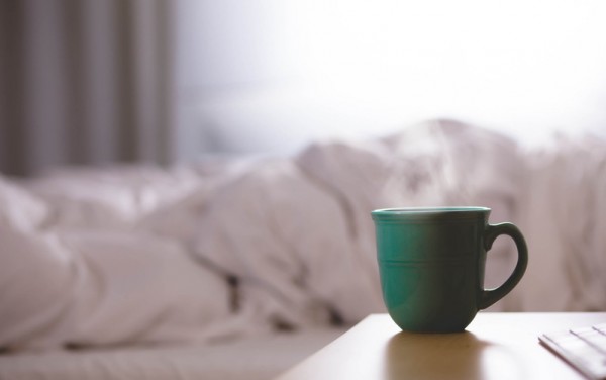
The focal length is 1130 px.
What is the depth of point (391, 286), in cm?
89.9
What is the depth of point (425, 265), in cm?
87.7
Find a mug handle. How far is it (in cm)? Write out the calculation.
Location: (518, 268)
Endpoints: (492, 304), (511, 223)
Size in the image = √((511 - 492)² + (304 - 223)²) = 83 px
Physical size ≈ 6.6 cm
Depth = focal length × physical size / size in the image = 1130 × 6.6 / 83 = 89.9 cm
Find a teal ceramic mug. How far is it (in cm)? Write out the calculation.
Location: (440, 264)
Endpoints: (380, 274), (527, 252)
Size in the image = √((527 - 380)² + (274 - 252)²) = 149 px
Physical size ≈ 11.7 cm
Depth = focal length × physical size / size in the image = 1130 × 11.7 / 149 = 88.7 cm
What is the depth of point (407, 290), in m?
0.884
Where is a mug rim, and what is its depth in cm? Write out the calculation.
Location: (427, 211)
Endpoints: (371, 213), (490, 209)
Size in the image = √((490 - 371)² + (213 - 209)²) = 119 px
Physical size ≈ 9.3 cm
Depth = focal length × physical size / size in the image = 1130 × 9.3 / 119 = 88.3 cm
